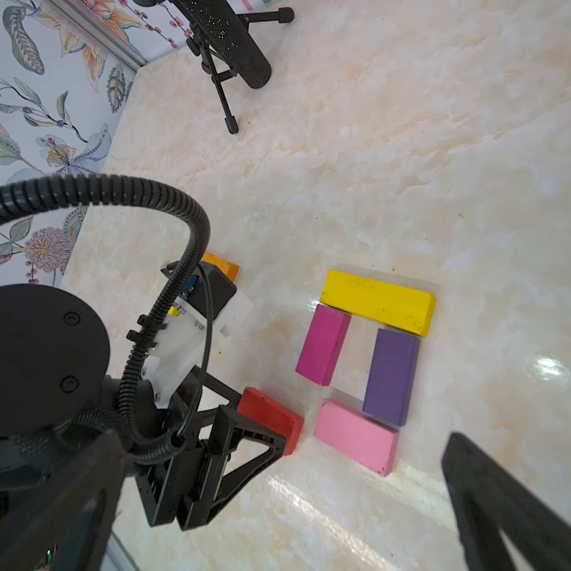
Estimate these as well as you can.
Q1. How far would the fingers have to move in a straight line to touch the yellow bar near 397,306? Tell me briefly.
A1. Close to 7.1 inches.

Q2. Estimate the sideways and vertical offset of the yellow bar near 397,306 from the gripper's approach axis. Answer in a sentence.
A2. Move 3.3 inches right and 1.7 inches down.

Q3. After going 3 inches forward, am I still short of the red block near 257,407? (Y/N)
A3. Y.

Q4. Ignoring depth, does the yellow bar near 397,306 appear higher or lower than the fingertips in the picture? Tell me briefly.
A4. In the picture, the yellow bar near 397,306 appears higher than the fingertips.

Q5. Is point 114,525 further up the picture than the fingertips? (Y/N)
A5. N.

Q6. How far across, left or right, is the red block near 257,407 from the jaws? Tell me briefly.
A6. Probably 1.2 inches left.

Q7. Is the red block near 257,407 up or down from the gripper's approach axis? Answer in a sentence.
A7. It's down.

